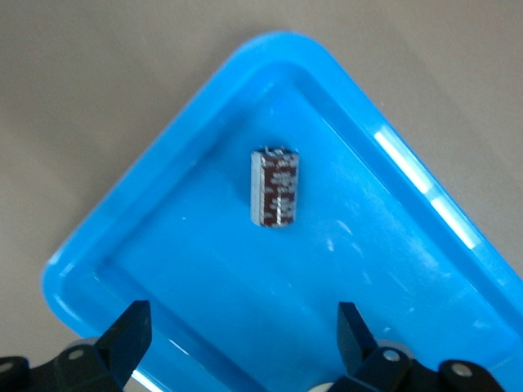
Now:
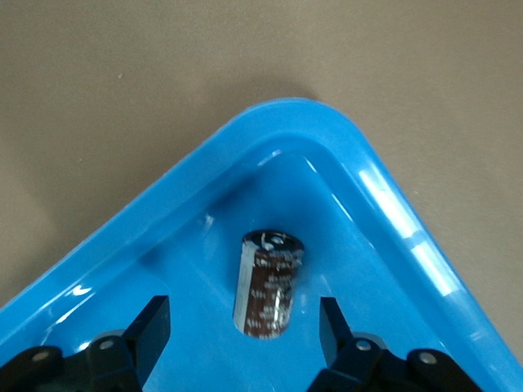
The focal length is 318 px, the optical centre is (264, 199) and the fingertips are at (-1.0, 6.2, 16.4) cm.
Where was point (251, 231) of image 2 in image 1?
[255, 149]
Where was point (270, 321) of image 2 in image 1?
[279, 211]
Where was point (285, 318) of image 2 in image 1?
[291, 210]
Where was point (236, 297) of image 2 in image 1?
[250, 198]
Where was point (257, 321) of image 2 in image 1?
[268, 212]
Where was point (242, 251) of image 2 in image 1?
[251, 161]
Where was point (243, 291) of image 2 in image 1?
[255, 191]
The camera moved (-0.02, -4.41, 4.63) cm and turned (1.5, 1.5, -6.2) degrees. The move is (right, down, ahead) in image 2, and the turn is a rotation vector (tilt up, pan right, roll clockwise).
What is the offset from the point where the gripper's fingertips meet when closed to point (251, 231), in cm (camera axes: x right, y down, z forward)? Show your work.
Same point in image 1: (255, 149)
Lens distortion: small
Without the rotation = (255, 149) rotated by (-1.5, -1.5, 6.2) degrees = (252, 156)
Parallax in y = 156 - 231 = -75 px
Pixels from centre = 156 - 199 = -43 px
Depth = (focal length * move down - pixels from centre * move ahead) / parallax = (318 * (-4.41) - (-43) * 4.63) / (-75) = (-1402.38 - (-199.09)) / (-75) = -1203.29 / (-75) = 16.0 cm
Right of the camera = (x - centre x) * depth / focal length = (251 - 264) * 16.0 / 318 = -0.7 cm
Down from the camera = (y - centre y) * depth / focal length = (231 - 199) * 16.0 / 318 = 1.6 cm
Offset = (right, down, depth) - fingertips = (-0.7, 1.6, 16.0) - (-1.0, 6.2, 16.4) = (0.3, -4.6, -0.4) cm
Between the fingers? no
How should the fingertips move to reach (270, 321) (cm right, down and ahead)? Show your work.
Same point in image 1: (279, 211)
Lens distortion: small
Without the rotation = (279, 211) rotated by (-1.5, -1.5, 6.2) degrees = (269, 220)
Parallax in y = 220 - 321 = -101 px
Pixels from centre = 220 - 199 = 21 px
Depth = (focal length * move down - pixels from centre * move ahead) / parallax = (318 * (-4.41) - 21 * 4.63) / (-101) = (-1402.38 - 97.23) / (-101) = -1499.61 / (-101) = 14.8 cm
Right of the camera = (x - centre x) * depth / focal length = (270 - 264) * 14.8 / 318 = 0.3 cm
Down from the camera = (y - centre y) * depth / focal length = (321 - 199) * 14.8 / 318 = 5.7 cm
Offset = (right, down, depth) - fingertips = (0.3, 5.7, 14.8) - (-1.0, 6.2, 16.4) = (1.3, -0.5, -1.6) cm
Between the fingers? yes
